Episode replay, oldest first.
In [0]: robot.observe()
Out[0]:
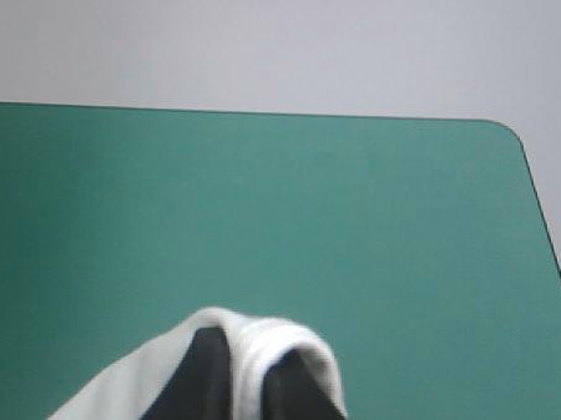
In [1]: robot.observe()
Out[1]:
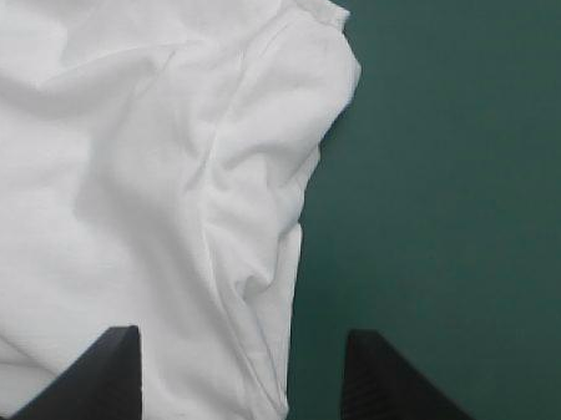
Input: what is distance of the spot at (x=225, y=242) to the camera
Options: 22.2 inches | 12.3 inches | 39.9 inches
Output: 12.3 inches
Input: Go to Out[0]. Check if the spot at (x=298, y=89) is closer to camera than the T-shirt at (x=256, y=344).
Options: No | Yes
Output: No
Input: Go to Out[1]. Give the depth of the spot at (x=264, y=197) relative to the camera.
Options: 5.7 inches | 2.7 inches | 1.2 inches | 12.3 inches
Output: 12.3 inches
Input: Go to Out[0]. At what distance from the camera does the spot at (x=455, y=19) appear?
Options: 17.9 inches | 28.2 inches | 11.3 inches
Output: 28.2 inches
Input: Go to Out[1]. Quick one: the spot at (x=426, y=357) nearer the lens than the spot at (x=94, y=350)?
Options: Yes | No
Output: No
